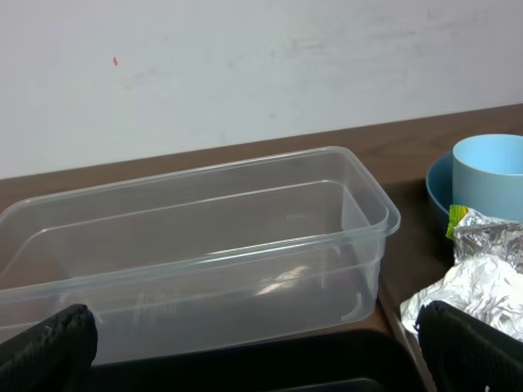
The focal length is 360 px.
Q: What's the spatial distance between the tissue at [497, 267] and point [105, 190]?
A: Around 30.6cm, point to point.
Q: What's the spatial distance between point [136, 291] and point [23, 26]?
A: Around 48.8cm, point to point.
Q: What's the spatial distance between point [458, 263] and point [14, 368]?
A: Around 27.1cm, point to point.
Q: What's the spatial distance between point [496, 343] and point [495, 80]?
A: Around 63.5cm, point to point.
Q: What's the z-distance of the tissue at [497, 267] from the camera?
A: Its depth is about 24.1cm.
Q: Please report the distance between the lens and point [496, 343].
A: Depth: 7.0cm.
